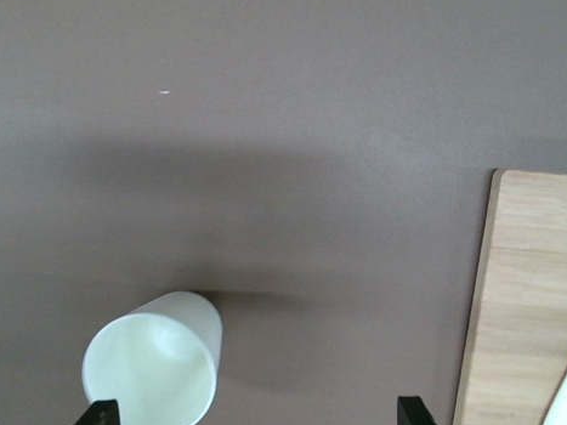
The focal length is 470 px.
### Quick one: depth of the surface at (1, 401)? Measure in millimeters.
Close to 352 mm.

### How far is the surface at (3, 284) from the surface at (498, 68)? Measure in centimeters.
37.8 cm or so.

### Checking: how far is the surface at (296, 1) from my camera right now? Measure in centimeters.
Estimated at 31.1 cm.

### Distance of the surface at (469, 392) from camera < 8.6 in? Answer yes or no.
no

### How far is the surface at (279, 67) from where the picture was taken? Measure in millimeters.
The camera is 316 mm from the surface at (279, 67).

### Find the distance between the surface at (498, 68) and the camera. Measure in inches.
About 12.2 in.

